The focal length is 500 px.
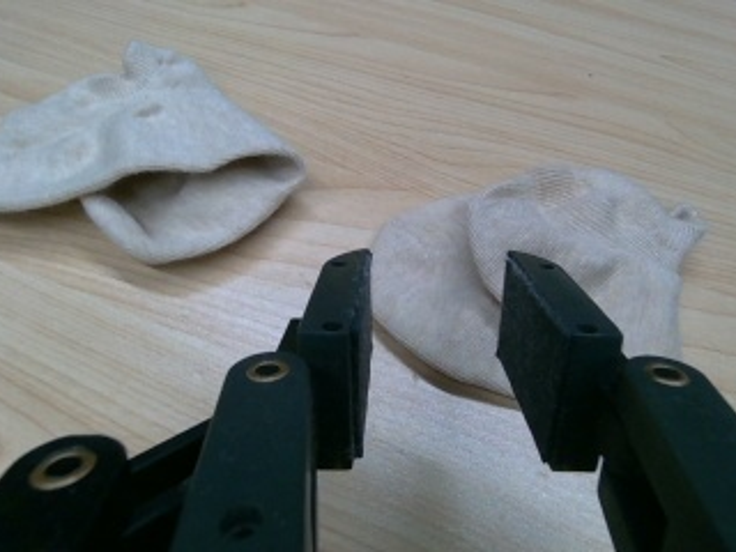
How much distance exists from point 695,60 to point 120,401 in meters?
0.315

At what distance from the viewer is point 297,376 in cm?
7.0

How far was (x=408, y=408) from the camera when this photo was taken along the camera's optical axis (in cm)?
14.2

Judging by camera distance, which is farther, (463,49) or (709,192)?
(463,49)

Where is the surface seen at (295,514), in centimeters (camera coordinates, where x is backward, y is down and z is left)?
(-4.8, 2.3, 0.7)

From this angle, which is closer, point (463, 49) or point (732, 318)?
point (732, 318)

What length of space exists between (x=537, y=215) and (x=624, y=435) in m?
0.110

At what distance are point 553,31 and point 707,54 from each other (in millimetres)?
88

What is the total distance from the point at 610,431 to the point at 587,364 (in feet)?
0.034

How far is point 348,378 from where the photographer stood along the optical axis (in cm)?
7.5

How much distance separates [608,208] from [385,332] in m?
0.089

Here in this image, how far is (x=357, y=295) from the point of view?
0.280ft

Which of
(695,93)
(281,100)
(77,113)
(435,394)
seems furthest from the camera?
(695,93)

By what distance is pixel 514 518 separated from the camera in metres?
0.126

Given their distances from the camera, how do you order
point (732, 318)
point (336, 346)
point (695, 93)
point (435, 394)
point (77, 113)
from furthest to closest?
1. point (695, 93)
2. point (77, 113)
3. point (732, 318)
4. point (435, 394)
5. point (336, 346)

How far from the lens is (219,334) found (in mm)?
154

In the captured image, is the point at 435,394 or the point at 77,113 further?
the point at 77,113

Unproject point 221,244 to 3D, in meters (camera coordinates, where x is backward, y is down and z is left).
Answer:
(-0.165, -0.010, 0.047)

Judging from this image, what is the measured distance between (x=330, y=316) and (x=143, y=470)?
32mm

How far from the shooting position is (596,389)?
0.240ft

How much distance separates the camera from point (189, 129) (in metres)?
0.173

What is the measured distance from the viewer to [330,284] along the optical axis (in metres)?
0.091

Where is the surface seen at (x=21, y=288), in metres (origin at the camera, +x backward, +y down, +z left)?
(-0.161, 0.004, 0.108)
